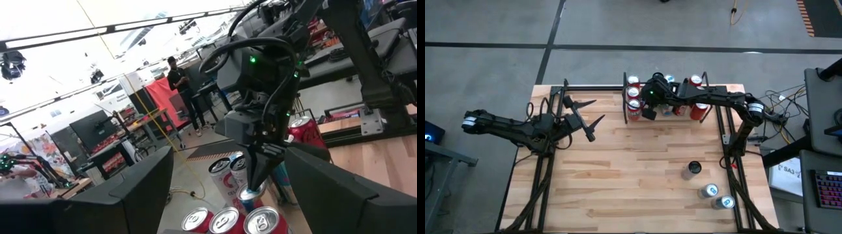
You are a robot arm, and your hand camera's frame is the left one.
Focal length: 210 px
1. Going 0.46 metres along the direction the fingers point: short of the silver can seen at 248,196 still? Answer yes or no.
No
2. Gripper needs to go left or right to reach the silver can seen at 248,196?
Right
